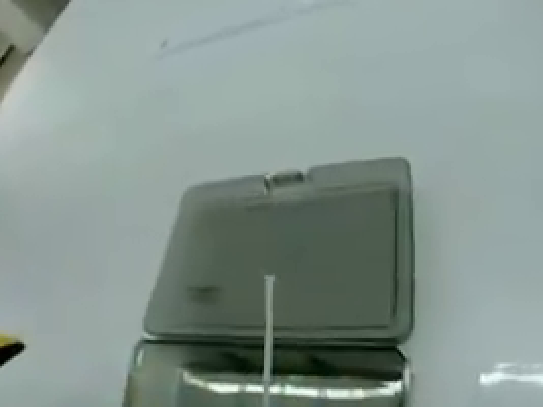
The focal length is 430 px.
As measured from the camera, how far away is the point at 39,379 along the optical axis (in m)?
0.328

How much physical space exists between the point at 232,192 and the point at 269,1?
31.4 centimetres

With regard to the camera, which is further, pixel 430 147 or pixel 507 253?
pixel 430 147

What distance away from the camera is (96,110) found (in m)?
0.531

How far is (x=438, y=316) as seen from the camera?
229 millimetres

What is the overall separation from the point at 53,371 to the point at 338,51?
1.288 ft

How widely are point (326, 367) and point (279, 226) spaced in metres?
0.095

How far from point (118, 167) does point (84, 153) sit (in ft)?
0.284

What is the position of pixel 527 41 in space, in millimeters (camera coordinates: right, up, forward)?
(219, 146, 307)

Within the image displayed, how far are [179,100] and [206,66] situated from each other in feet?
0.174

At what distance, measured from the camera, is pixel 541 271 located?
21.4cm

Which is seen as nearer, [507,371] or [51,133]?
[507,371]

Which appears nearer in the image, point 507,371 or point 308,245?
point 507,371

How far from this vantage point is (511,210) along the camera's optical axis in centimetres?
24.2

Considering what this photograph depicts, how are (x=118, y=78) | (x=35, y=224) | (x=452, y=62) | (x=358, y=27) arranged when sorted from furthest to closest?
(x=118, y=78) → (x=35, y=224) → (x=358, y=27) → (x=452, y=62)

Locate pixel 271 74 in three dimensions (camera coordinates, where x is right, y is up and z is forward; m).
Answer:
(0.000, 0.127, 0.410)

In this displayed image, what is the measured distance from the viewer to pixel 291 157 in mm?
339

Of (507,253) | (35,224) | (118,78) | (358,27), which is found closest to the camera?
(507,253)

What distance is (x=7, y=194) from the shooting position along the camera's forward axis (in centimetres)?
53.8

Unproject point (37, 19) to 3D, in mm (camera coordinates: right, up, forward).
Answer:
(-2020, 1673, 3139)

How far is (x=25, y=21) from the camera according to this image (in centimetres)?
307.8

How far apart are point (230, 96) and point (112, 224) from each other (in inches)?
6.64

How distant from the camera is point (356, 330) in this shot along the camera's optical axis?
207mm
